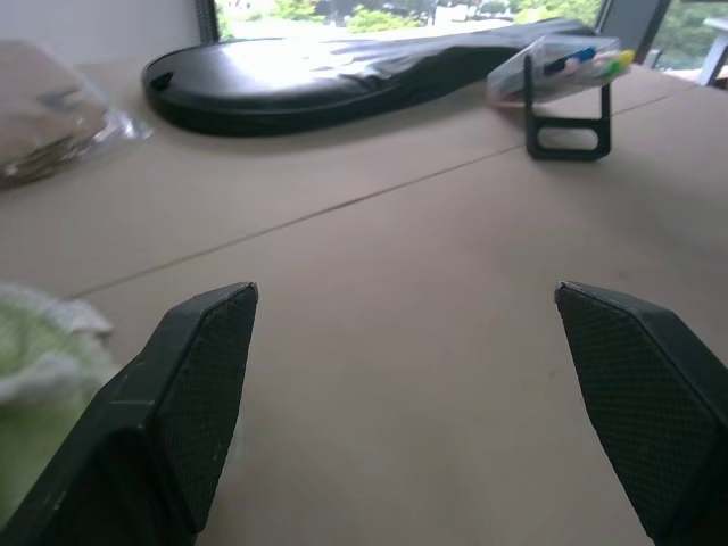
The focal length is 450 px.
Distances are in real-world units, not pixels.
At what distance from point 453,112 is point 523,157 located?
0.101 meters

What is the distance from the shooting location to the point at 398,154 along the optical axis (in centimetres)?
37.0

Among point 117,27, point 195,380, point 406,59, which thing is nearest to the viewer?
point 195,380

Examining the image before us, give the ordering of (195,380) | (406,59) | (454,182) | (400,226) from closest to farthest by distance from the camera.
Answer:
(195,380)
(400,226)
(454,182)
(406,59)

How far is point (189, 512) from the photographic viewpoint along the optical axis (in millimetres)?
64

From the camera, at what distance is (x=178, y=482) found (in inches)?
2.46

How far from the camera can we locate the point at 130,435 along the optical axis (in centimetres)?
5.7

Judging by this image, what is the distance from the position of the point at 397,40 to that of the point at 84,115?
33.6 cm

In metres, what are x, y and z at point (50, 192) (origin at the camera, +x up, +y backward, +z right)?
(0.057, -0.291, -0.205)

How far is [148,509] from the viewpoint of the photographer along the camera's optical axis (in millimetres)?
61

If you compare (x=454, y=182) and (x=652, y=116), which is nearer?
(x=454, y=182)

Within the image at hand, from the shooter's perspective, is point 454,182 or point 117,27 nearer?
point 454,182

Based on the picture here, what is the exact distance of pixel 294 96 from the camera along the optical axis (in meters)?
0.384

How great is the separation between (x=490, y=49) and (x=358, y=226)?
0.325 meters

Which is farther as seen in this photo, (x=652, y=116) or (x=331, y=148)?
(x=652, y=116)

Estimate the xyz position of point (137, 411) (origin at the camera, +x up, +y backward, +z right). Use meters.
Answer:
(-0.017, -0.058, -0.029)

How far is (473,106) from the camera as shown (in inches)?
18.10

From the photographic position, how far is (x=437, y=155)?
1.229 ft

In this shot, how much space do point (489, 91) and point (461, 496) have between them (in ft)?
1.364

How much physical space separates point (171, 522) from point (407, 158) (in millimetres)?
335

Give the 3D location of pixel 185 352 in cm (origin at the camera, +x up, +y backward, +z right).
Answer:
(-1.1, -6.7, -2.6)

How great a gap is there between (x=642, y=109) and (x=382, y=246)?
40.3cm

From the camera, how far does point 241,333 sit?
0.289ft
